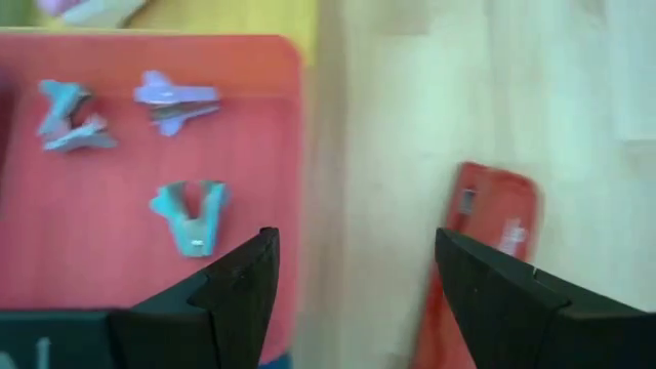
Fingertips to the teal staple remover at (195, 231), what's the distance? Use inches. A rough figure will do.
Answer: 6 inches
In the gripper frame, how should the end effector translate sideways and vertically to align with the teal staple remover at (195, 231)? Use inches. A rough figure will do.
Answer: left: 4 inches and down: 2 inches
